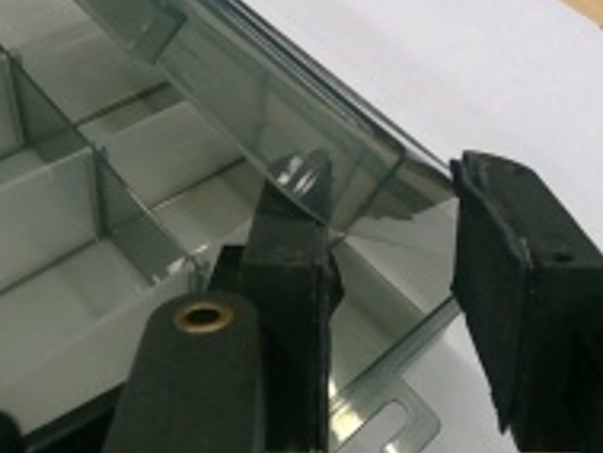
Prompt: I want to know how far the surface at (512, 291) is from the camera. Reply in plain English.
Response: The camera is 7.5cm from the surface at (512, 291).

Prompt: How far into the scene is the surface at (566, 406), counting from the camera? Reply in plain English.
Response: It's about 7.6cm away.

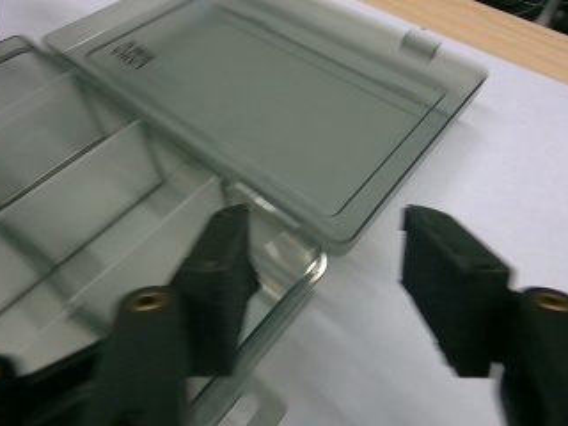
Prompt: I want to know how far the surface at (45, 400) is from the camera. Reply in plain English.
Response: The camera is 5.7cm from the surface at (45, 400).

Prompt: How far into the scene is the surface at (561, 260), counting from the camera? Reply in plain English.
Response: It's about 17.1cm away.

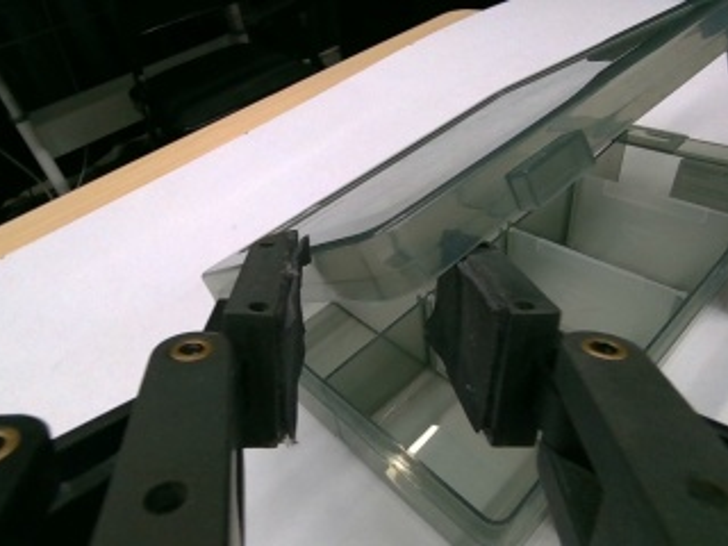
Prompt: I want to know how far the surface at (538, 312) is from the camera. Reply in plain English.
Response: The camera is 7.8cm from the surface at (538, 312).

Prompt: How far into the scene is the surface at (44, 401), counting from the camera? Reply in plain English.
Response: It's about 21.7cm away.

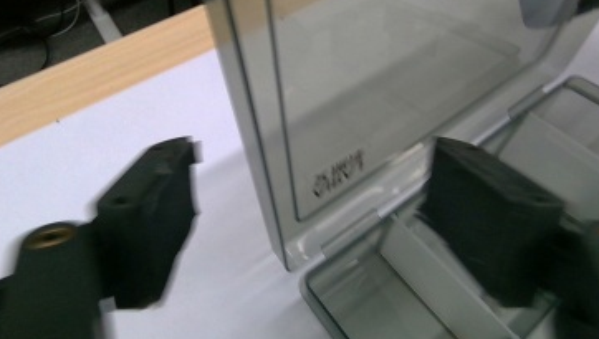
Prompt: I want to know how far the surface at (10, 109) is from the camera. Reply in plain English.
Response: The camera is 29.0cm from the surface at (10, 109).

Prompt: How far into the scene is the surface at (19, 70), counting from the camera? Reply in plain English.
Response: It's about 128.0cm away.

